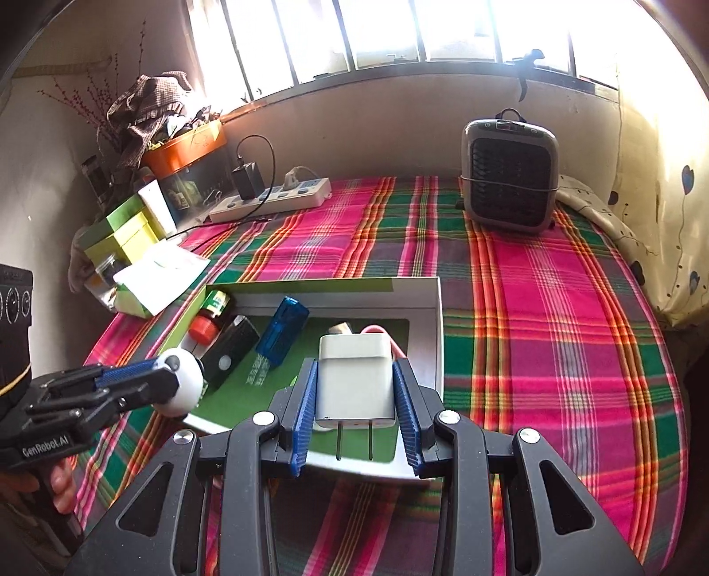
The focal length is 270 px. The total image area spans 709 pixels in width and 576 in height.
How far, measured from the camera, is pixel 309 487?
0.144 m

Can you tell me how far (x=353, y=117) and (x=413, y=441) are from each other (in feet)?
1.841

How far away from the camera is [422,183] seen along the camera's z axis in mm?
435

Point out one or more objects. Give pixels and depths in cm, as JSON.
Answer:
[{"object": "white plug charger", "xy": [356, 383], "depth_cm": 10.8}, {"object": "plaid cloth", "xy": [554, 309], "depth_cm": 19.8}, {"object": "small heater", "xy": [507, 177], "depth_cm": 24.7}]

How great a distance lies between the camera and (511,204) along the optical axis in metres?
0.263

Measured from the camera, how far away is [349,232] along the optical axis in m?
0.353

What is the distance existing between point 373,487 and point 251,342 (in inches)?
6.37

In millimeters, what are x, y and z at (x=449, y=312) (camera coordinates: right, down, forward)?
(84, 12, 226)

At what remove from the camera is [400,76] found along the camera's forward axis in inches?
14.58

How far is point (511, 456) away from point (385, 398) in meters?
0.055

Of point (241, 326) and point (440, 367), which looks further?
point (241, 326)

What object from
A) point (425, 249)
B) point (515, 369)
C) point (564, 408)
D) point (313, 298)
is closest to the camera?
point (564, 408)

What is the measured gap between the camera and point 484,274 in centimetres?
24.8

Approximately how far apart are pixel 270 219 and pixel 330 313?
0.281m

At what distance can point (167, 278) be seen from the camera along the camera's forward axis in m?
0.339

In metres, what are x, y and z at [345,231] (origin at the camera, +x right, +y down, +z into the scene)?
(-0.010, -0.089, 0.360)

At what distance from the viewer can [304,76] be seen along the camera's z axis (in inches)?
17.37

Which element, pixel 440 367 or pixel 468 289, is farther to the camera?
pixel 468 289
